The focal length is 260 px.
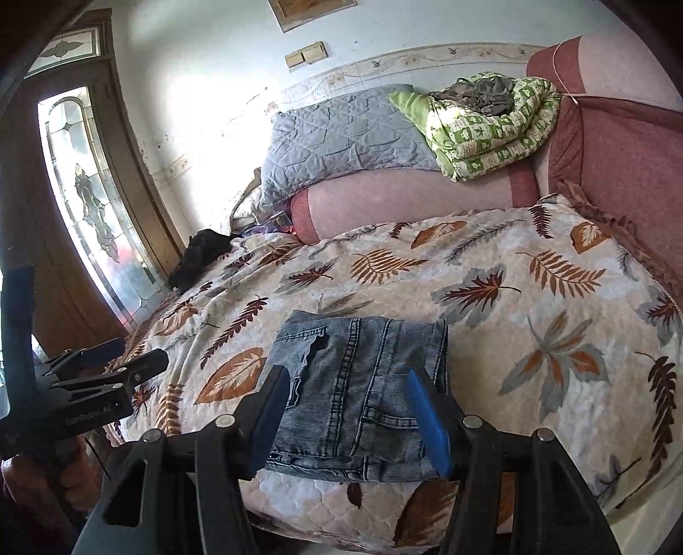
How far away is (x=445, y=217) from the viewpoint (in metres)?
0.670

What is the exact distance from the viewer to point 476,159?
1.752 feet

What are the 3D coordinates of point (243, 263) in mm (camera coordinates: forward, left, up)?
(809, 337, 122)

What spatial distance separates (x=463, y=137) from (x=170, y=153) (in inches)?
56.96

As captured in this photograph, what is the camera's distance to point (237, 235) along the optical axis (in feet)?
3.091

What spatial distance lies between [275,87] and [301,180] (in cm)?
52.4

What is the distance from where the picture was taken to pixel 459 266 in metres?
0.456

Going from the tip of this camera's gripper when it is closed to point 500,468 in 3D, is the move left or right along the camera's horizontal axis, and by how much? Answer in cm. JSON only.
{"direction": "right", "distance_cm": 4.2}

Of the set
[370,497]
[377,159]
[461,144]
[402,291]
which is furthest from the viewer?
[377,159]

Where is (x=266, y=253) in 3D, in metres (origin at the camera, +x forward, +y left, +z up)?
(0.824, 0.262, 0.156)

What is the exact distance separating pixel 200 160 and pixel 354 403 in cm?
138.0

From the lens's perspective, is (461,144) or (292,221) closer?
(461,144)

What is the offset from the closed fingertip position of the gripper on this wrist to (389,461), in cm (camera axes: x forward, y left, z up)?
(7.2, -3.8, -10.8)

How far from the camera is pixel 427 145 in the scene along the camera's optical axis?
23.46 inches

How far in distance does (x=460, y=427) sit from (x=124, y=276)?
1.460m

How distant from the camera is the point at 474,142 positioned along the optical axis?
48.6cm

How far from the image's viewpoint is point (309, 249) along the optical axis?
31.06 inches

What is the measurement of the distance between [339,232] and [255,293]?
335 millimetres

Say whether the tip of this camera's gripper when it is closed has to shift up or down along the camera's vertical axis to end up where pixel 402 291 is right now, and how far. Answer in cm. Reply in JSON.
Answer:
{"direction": "up", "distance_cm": 5.3}

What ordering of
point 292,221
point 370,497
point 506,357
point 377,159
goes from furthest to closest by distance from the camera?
point 292,221, point 377,159, point 506,357, point 370,497

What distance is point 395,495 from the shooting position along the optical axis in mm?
197

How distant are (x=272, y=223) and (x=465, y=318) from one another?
0.749m

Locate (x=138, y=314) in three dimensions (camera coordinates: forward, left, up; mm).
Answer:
(1020, 1056, -67)

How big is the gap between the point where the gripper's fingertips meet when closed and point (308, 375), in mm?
153

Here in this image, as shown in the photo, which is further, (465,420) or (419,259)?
(419,259)

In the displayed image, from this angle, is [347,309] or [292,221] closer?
[347,309]

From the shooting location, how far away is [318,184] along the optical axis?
0.789 m
